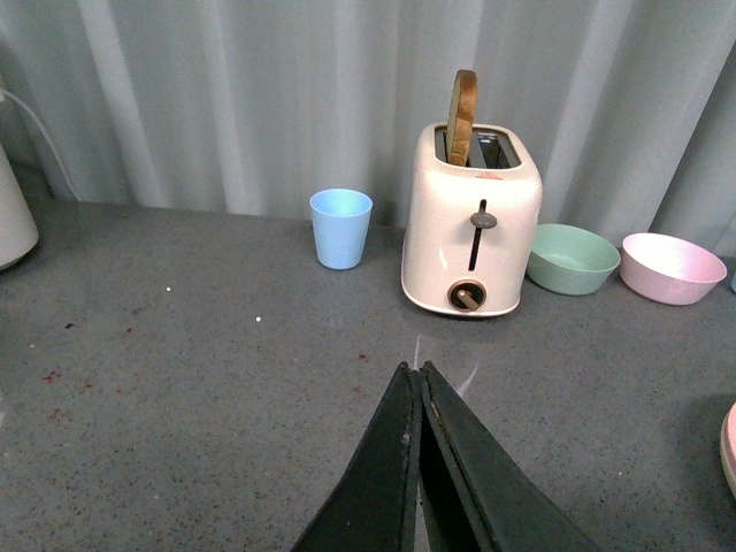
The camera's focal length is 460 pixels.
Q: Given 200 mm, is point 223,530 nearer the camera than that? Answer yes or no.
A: No
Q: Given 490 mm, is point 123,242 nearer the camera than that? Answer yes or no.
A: No
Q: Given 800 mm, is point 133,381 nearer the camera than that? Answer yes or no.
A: Yes
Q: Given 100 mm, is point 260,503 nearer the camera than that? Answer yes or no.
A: No
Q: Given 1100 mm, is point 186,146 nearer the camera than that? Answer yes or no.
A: Yes
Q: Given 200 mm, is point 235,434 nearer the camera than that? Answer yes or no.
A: No
